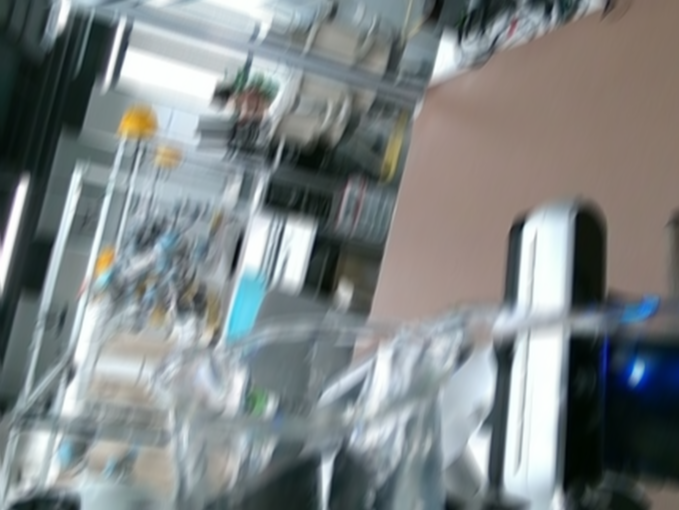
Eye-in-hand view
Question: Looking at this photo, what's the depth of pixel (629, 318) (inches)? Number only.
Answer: 8.4

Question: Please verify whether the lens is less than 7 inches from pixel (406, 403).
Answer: Yes

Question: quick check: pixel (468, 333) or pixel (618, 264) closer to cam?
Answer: pixel (468, 333)

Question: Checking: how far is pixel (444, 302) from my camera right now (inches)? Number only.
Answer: 40.7

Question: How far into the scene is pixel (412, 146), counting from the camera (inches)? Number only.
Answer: 53.5

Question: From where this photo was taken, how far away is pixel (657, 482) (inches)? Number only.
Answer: 9.2

